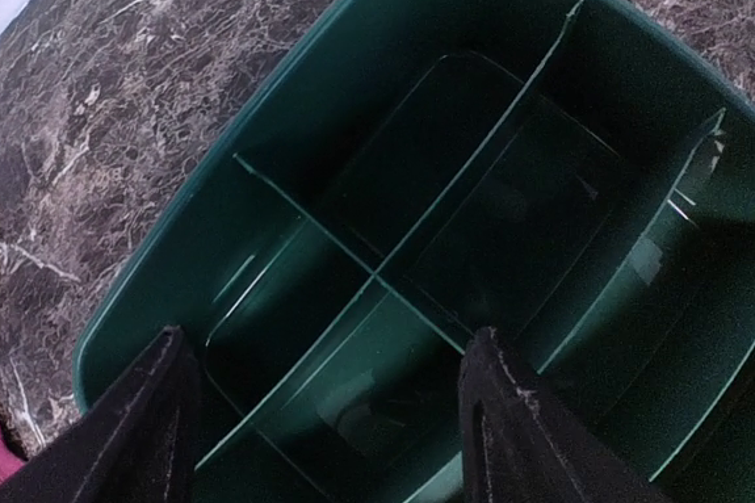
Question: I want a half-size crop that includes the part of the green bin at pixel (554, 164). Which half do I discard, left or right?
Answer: left

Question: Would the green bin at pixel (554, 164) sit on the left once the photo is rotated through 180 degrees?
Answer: yes

